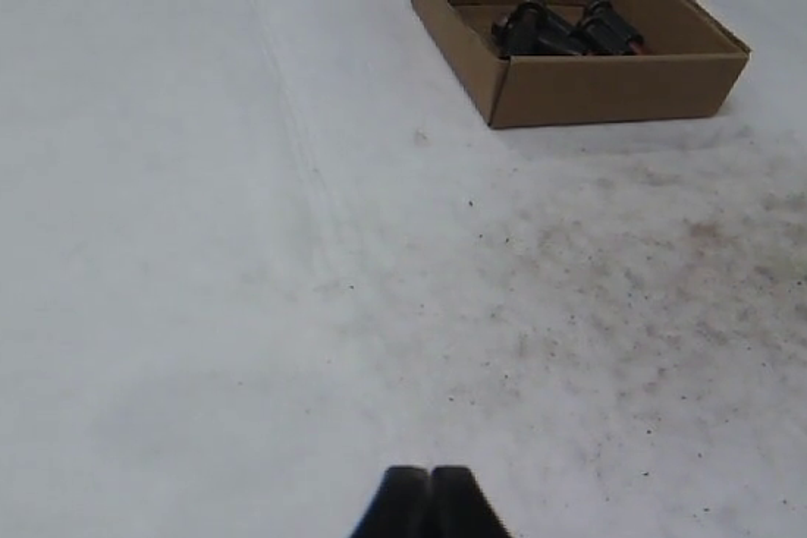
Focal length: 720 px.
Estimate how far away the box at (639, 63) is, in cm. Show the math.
Actual span ≈ 16.8 cm
Edge pixels: (449, 63), (746, 63)
Span in pixels = 746 - 449 = 297 px
Distance from the camera = focal length * actual span / span in pixels = 720 * 16.8 / 297 = 40.7 cm
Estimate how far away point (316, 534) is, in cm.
22.0
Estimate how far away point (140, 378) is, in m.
0.248
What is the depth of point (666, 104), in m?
0.424
